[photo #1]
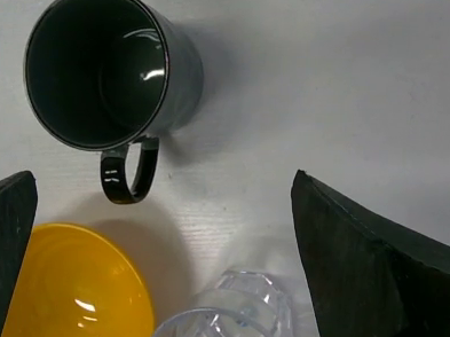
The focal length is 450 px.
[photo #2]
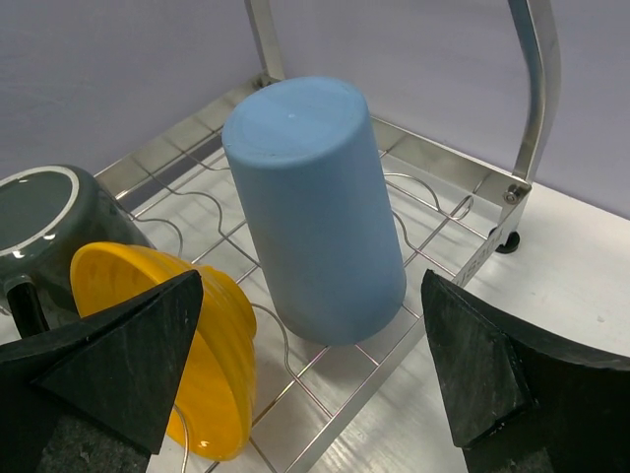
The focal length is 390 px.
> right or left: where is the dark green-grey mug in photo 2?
left
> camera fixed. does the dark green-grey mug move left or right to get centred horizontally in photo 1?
right
